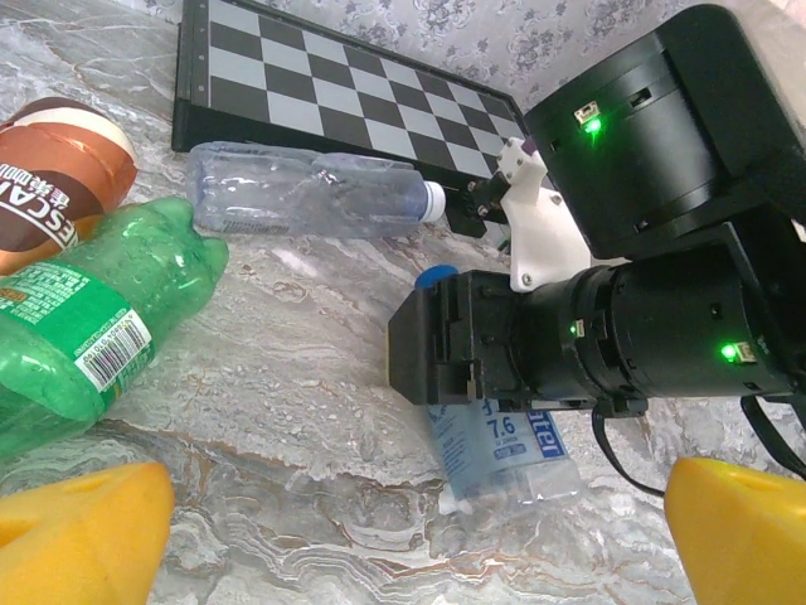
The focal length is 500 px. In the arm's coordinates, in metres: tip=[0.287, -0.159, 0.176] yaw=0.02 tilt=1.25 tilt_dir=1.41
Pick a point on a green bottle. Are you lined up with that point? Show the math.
Green bottle: at (88, 330)
Spot straight below the gripper: below the picture
Error right in the picture ≈ -0.087 m
Error up in the picture ≈ 0.081 m
Picture right, in the arm's axes = (cos(yaw), sin(yaw)) = (cos(0.02), sin(0.02)) = (1.000, 0.020)
Picture up, in the arm's axes = (-sin(yaw), cos(yaw)) = (-0.020, 1.000)
Move = error right * picture right + error up * picture up = -0.087 * (1.000, 0.020) + 0.081 * (-0.020, 1.000) = (-0.089, 0.079) m
New position = tip + move = (0.287, -0.159) + (-0.089, 0.079) = (0.198, -0.080) m
Length of the move = sqrt((-0.089)^2 + 0.079^2) = 0.119 m
Lined up (within 0.02 m)? 0.119 >= 0.02, so no
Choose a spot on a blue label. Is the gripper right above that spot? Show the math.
Blue label: at (504, 444)
Spot straight below the gripper: below the picture
Error right in the picture ≈ 0.102 m
Error up in the picture ≈ 0.079 m
Picture right, in the arm's axes = (cos(yaw), sin(yaw)) = (cos(0.02), sin(0.02)) = (1.000, 0.020)
Picture up, in the arm's axes = (-sin(yaw), cos(yaw)) = (-0.020, 1.000)
Move = error right * picture right + error up * picture up = 0.102 * (1.000, 0.020) + 0.079 * (-0.020, 1.000) = (0.100, 0.081) m
New position = tip + move = (0.287, -0.159) + (0.100, 0.081) = (0.387, -0.078) m
Length of the move = sqrt(0.100^2 + 0.081^2) = 0.129 m
Lined up (within 0.02 m)? 0.129 >= 0.02, so no
